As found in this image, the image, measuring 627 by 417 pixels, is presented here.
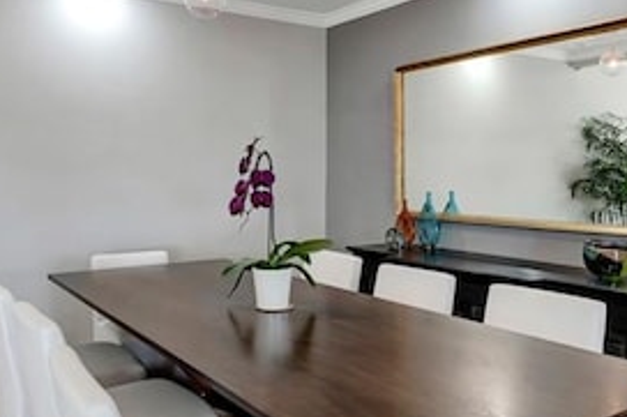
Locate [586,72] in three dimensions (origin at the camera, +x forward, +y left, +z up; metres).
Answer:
(3.27, -1.43, 0.72)

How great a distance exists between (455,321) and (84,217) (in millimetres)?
2698

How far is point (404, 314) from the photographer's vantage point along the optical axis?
2.36 m

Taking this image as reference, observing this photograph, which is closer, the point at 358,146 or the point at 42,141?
the point at 42,141

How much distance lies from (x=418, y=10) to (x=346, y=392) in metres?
3.35

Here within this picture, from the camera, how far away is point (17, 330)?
6.39 ft

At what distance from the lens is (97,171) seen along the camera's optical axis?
407 centimetres

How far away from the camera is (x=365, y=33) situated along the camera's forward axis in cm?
474

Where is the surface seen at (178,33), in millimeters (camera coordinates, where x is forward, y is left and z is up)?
(4324, 973, 1265)

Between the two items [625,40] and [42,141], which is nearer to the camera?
[625,40]

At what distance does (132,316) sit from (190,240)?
2.28 metres

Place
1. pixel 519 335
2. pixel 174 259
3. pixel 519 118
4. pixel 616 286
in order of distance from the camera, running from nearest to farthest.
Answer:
1. pixel 519 335
2. pixel 616 286
3. pixel 519 118
4. pixel 174 259

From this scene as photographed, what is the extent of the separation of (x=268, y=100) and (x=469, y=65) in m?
1.61

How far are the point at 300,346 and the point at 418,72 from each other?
2.81m

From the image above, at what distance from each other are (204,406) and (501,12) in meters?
2.85

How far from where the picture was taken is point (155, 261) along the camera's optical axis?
3.62 m

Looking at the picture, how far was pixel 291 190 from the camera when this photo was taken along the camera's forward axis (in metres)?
4.98

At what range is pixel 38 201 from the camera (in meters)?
3.85

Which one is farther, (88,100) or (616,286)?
(88,100)

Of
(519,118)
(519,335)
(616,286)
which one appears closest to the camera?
(519,335)

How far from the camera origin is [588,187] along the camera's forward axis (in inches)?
130

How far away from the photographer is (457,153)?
4.03 metres

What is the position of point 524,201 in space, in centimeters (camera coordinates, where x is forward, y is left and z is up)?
(363, -121, 5)
